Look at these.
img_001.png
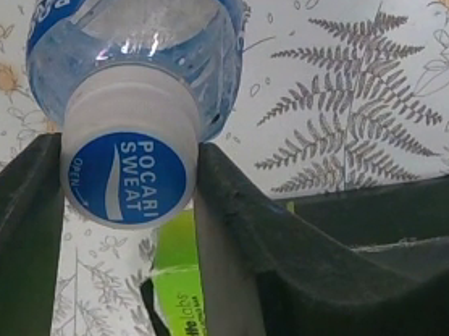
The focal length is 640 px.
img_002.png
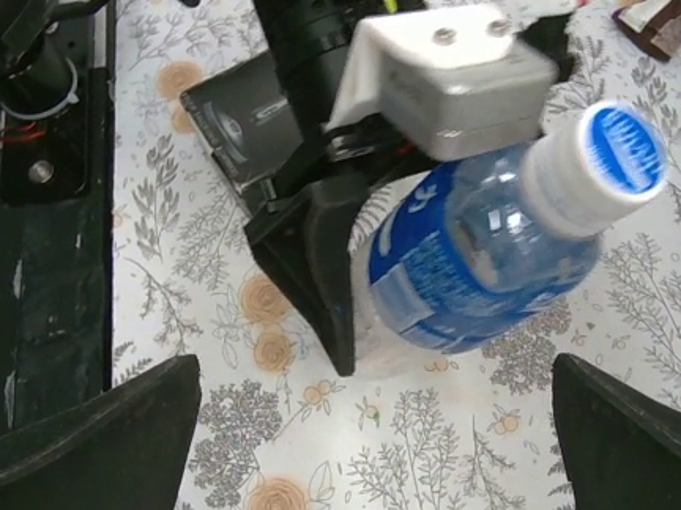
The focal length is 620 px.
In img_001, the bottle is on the left.
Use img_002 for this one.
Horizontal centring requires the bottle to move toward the left.
